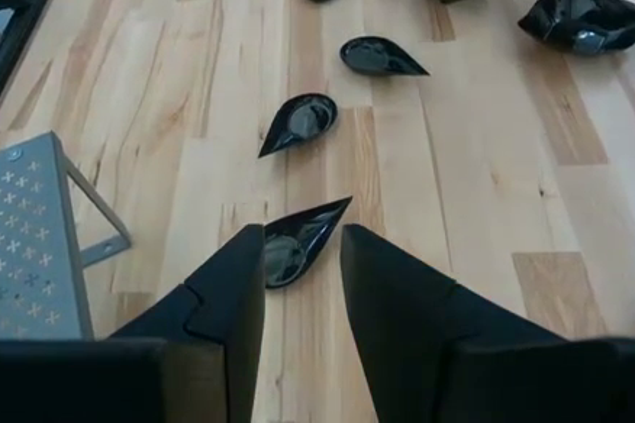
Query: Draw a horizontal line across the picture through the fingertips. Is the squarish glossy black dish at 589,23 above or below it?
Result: Above
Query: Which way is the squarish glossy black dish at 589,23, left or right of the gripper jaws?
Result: Right
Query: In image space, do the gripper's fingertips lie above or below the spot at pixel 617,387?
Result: Above
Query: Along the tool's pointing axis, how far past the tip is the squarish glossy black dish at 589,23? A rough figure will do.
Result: 0.34 m
